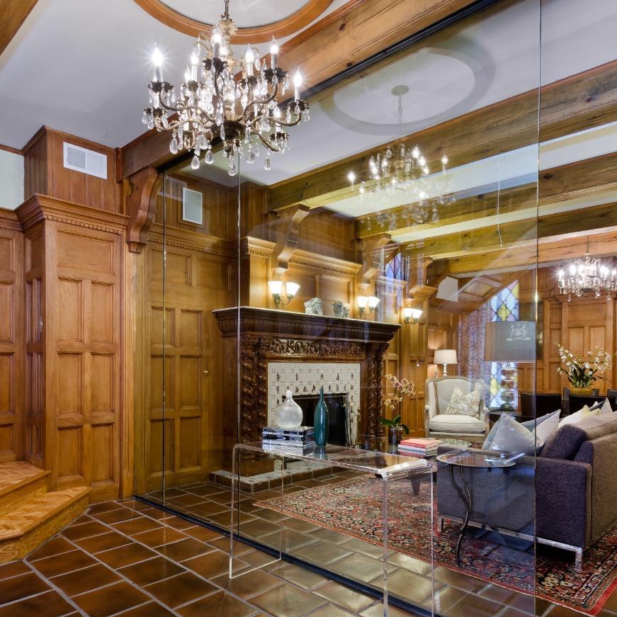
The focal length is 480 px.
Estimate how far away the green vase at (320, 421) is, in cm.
283.8
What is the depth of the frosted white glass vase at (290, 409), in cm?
285.9
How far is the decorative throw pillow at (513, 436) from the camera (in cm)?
218.2
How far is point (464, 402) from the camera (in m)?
2.574
